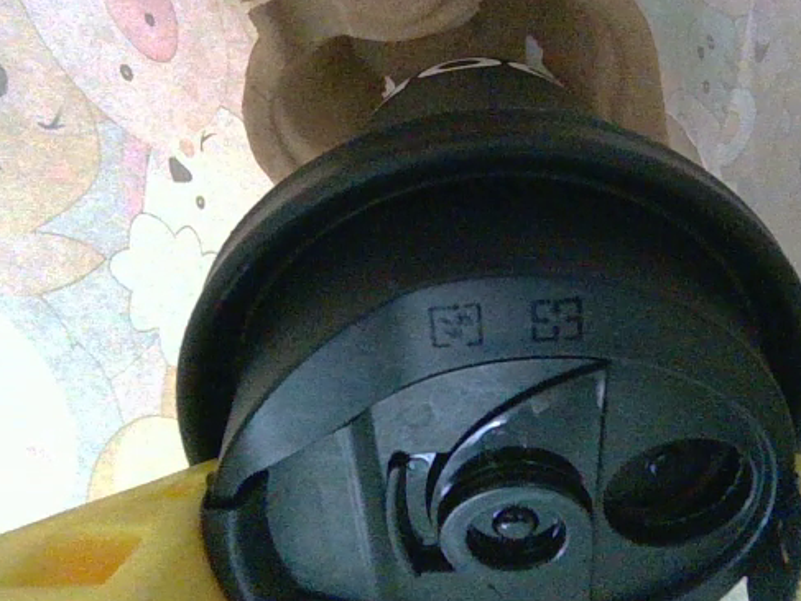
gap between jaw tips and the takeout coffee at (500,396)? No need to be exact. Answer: About 0.03m.
